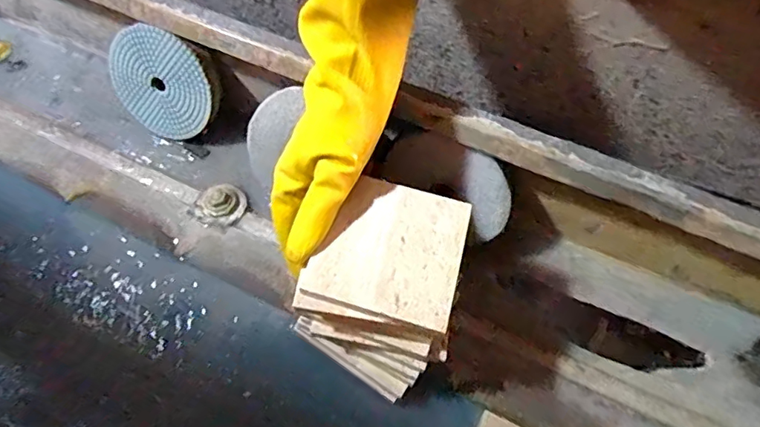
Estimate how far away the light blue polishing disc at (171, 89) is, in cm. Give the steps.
Edge pixels: (162, 29), (163, 139)
Physical span ≈ 10.5 cm
Apparent span = √((163 − 162)² + (139 − 29)²) = 110 px
Focal length ≈ 540 px
Distance = focal length × physical span / apparent span = 540 × 10.5 / 110 = 51.5 cm
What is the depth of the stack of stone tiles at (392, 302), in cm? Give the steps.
Edge pixels: (434, 194), (380, 395)
Physical span ≈ 15.6 cm
Apparent span = √((434 − 380)² + (395 − 194)²) = 208 px
Distance = focal length × physical span / apparent span = 540 × 15.6 / 208 = 40.5 cm
